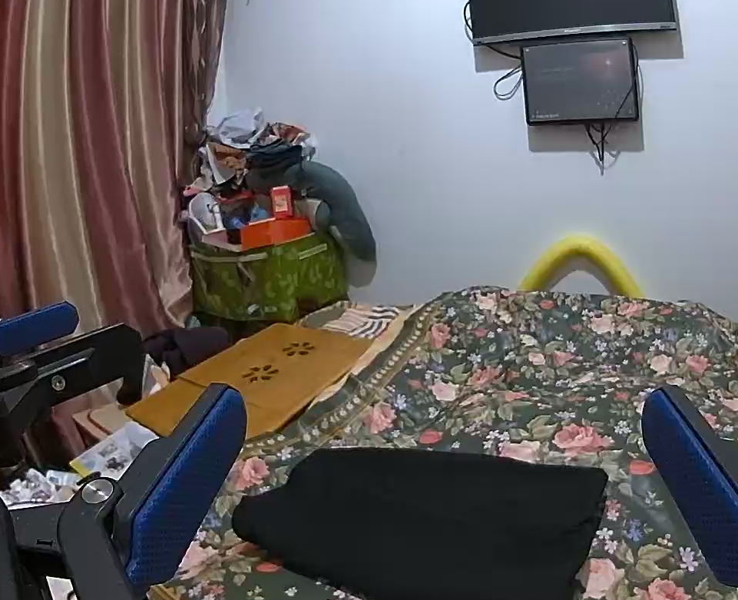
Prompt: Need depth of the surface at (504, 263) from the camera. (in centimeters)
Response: 177.9cm

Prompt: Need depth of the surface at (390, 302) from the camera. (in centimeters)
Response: 210.2cm

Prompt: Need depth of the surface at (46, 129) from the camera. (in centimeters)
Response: 139.2cm

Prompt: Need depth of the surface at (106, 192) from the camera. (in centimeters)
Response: 165.4cm

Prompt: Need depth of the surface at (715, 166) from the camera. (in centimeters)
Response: 124.5cm

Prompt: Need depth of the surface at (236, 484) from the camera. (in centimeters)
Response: 57.6cm

